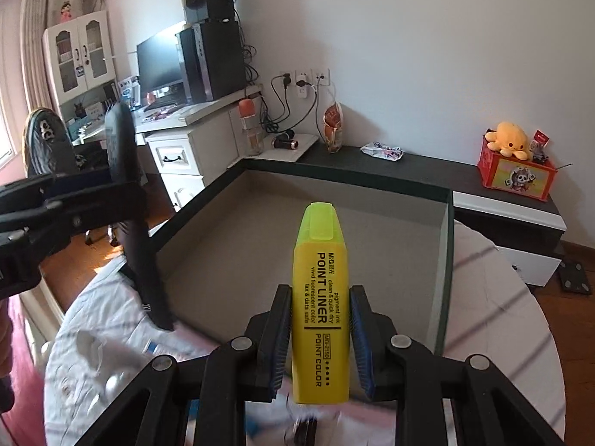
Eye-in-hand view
Seen from the camera, of the red toy box at 506,174 and the yellow highlighter at 319,263 the further one is the red toy box.
The breadth of the yellow highlighter at 319,263 is about 0.9 in.
